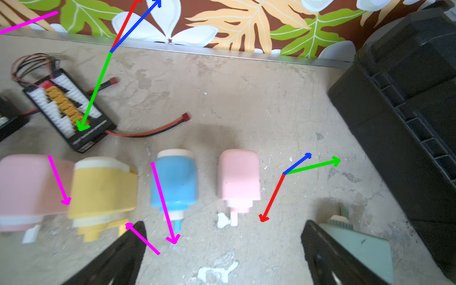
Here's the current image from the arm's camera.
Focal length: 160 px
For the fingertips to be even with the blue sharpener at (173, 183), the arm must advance 8cm.
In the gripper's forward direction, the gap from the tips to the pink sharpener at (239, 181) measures 10cm.
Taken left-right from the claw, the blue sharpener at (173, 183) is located 6cm to the left.
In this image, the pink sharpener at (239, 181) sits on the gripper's right.
